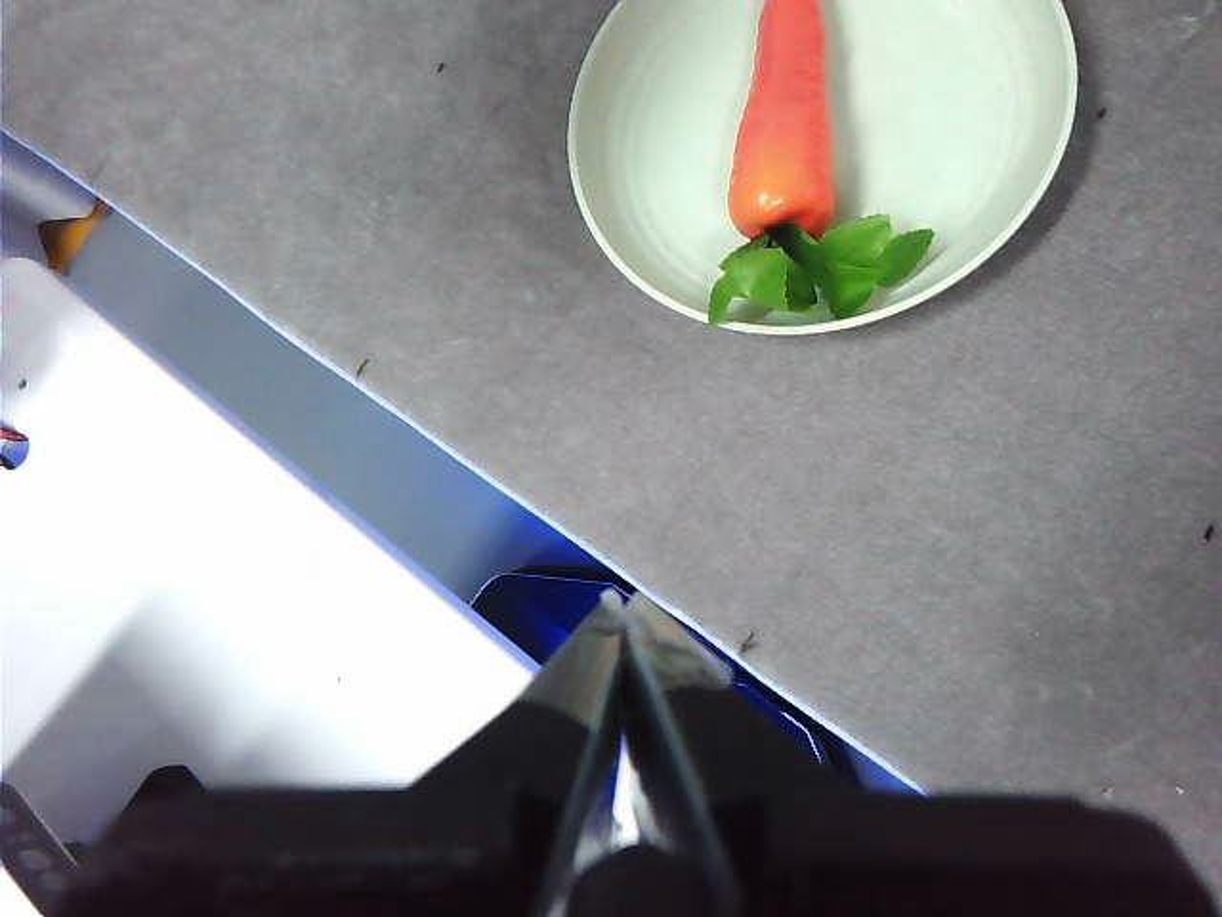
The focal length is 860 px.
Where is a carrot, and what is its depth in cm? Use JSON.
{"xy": [783, 151], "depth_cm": 32.4}
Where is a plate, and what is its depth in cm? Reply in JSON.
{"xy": [951, 90], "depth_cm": 35.0}
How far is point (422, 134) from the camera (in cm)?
42.3
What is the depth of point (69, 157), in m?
0.48
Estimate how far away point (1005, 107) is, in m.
0.34
